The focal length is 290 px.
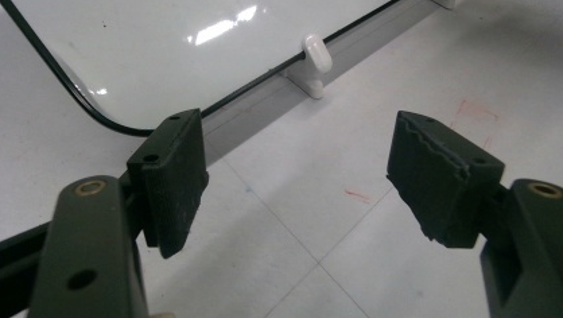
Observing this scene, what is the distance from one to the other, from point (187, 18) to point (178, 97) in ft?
0.120

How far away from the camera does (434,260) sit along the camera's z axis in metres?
0.141

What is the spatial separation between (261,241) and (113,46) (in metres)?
0.106

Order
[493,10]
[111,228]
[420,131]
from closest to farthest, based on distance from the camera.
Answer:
[111,228], [420,131], [493,10]

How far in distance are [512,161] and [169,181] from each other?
19.7 centimetres

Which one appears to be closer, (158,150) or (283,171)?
(158,150)

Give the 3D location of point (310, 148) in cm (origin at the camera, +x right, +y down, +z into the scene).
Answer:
(1.7, -0.6, 16.9)

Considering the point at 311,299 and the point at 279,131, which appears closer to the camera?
the point at 311,299

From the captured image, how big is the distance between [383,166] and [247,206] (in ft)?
0.263

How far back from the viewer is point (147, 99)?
125mm

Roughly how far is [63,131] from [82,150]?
0.019m

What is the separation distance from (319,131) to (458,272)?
101 millimetres

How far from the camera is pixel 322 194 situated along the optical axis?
155 mm

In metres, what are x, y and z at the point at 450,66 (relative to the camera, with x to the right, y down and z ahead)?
(0.126, -0.069, 0.217)

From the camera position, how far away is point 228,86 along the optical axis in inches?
5.66

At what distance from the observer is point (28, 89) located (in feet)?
0.576

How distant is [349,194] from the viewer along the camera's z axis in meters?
0.156

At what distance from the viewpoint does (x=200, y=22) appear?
13.5cm

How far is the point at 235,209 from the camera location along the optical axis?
146 millimetres

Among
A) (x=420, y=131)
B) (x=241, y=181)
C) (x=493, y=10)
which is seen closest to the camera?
(x=420, y=131)

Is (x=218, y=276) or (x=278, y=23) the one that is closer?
(x=218, y=276)

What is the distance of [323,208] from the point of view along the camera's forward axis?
0.151 metres

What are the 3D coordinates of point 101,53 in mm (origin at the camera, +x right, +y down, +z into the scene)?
(-72, -42, 116)
